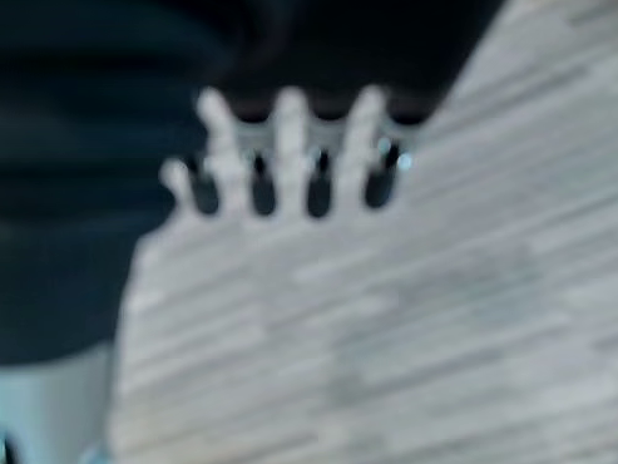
Question: Depth comparison between pixel (193,358) and pixel (138,243): which is farther? Reply in plain English.
Answer: pixel (193,358)

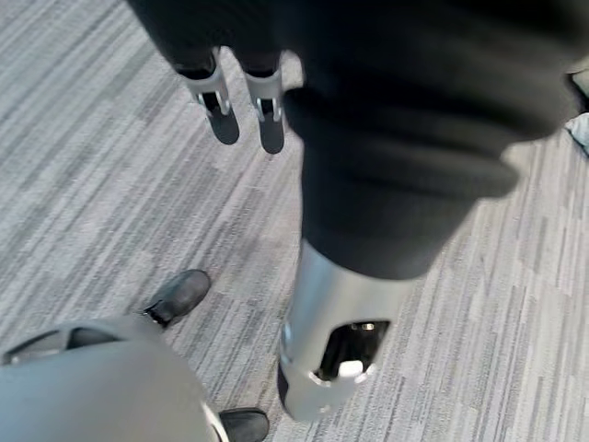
Question: Depth comparison between pixel (525,283) and pixel (214,266): which is farther? Reply in plain English.
Answer: pixel (525,283)

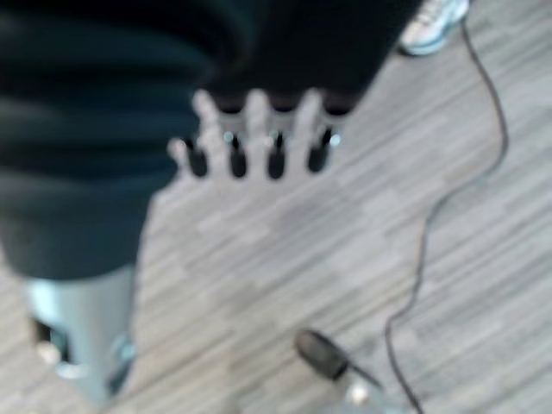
Question: Depth comparison between pixel (39,98) and pixel (428,102): which is farther? Reply in plain English.
Answer: pixel (428,102)

